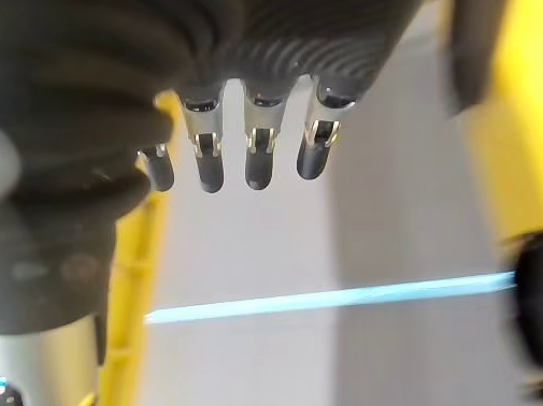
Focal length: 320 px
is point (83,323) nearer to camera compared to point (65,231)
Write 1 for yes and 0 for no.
0

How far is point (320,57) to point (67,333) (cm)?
12.6

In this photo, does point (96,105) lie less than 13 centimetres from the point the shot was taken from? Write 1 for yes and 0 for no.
1

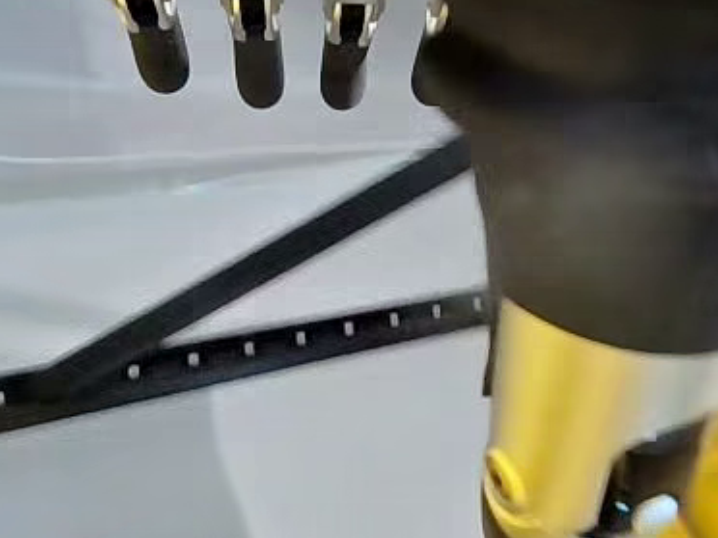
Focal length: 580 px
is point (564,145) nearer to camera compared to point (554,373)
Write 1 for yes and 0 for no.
1

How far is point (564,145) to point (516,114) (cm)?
0.7

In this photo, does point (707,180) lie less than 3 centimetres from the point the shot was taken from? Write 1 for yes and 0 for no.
0

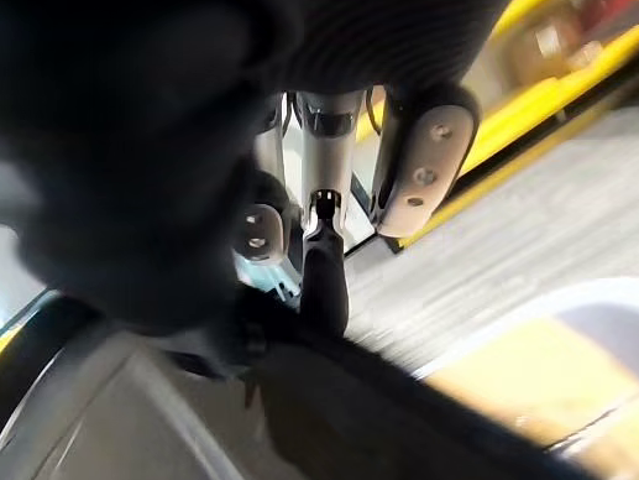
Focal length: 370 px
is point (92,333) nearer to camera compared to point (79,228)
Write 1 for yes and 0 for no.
0

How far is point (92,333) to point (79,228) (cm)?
5.3

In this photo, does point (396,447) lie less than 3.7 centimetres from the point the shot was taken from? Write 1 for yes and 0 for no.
0

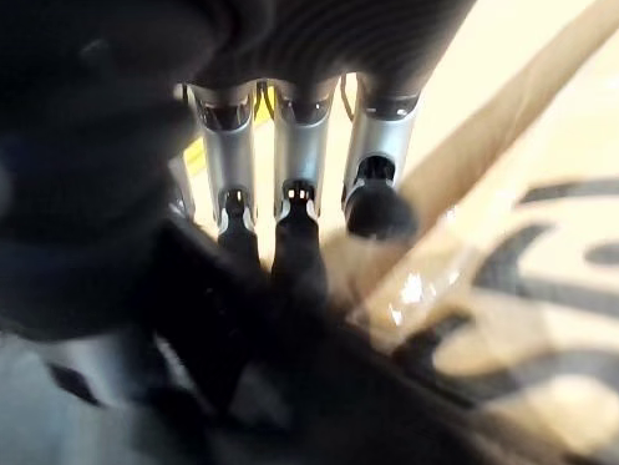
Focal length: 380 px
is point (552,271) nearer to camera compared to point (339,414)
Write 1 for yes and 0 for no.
0

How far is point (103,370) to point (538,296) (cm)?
9.5

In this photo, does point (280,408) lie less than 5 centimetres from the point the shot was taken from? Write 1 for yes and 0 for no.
0

